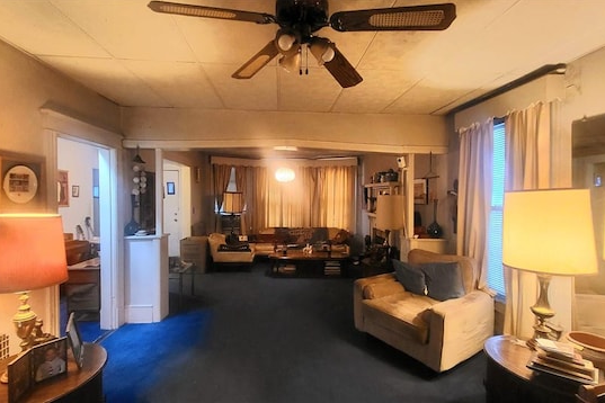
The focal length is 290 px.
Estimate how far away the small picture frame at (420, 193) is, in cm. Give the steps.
Edges: (421, 178), (420, 204)
Real size ≈ 37.7 cm
Size in pixels = sqrt((421 - 420)^2 + (204 - 178)^2) = 26 px
Depth = focal length * real size / size in pixels = 290 * 37.7 / 26 = 420.5 cm
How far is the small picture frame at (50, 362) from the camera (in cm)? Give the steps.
Edges: (65, 337), (36, 382)
Real size ≈ 25.5 cm
Size in pixels = sqrt((65 - 36)^2 + (382 - 337)^2) = 54 px
Depth = focal length * real size / size in pixels = 290 * 25.5 / 54 = 136.9 cm
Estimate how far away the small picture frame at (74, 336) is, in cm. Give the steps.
Edges: (68, 316), (82, 365)
Real size ≈ 27.0 cm
Size in pixels = sqrt((82 - 68)^2 + (365 - 316)^2) = 51 px
Depth = focal length * real size / size in pixels = 290 * 27.0 / 51 = 153.5 cm
